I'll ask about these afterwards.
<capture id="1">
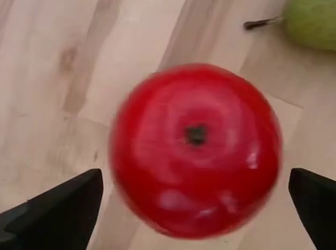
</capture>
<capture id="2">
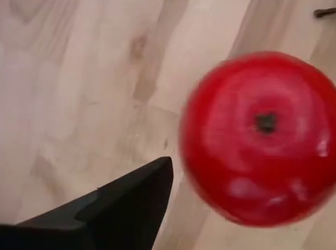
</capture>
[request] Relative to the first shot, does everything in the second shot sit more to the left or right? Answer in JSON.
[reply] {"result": "right"}
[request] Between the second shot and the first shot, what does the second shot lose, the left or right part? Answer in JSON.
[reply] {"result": "right"}
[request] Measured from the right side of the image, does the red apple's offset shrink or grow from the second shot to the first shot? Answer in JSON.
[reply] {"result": "grow"}
